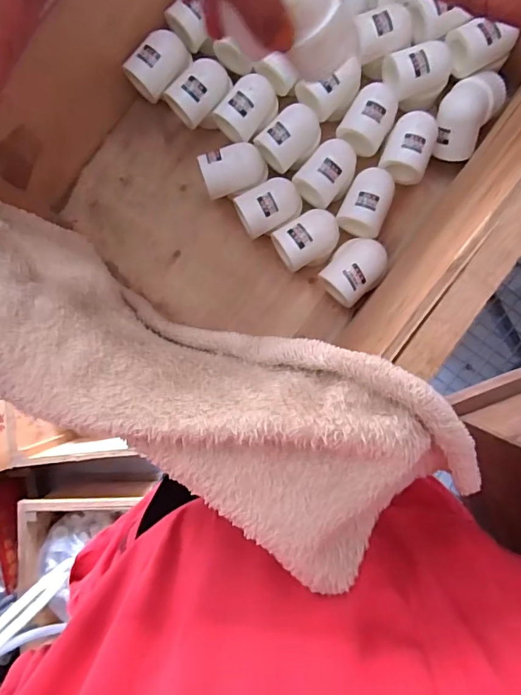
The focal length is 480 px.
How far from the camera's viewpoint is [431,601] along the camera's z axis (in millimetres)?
201

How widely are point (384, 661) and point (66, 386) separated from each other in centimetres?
14.4

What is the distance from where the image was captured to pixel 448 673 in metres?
0.167

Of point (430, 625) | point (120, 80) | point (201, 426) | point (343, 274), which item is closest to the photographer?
point (201, 426)

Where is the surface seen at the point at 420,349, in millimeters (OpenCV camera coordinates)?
(56, 1, 170)

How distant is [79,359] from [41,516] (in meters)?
1.155

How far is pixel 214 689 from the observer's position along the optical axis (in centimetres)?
15.1

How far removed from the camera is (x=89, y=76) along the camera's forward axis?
377 millimetres

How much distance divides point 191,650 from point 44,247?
181mm

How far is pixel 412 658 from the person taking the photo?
0.557 ft

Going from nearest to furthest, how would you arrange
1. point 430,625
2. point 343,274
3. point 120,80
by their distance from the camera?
point 430,625, point 343,274, point 120,80

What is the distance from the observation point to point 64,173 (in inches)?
16.28

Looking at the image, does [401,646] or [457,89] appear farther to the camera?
[457,89]

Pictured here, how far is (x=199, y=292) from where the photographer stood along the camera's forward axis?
1.400 ft

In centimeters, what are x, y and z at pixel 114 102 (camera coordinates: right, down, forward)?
(-12.7, -21.3, 41.9)

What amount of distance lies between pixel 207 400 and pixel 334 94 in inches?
12.33

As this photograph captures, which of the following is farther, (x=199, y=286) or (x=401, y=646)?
(x=199, y=286)

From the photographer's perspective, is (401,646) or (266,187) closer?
(401,646)

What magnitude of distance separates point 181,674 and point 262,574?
0.048 meters

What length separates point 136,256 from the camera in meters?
0.431

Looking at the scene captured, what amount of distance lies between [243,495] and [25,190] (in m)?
0.325

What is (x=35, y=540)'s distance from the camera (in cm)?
113.5

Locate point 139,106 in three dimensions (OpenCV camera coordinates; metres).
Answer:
(-0.108, -0.215, 0.431)
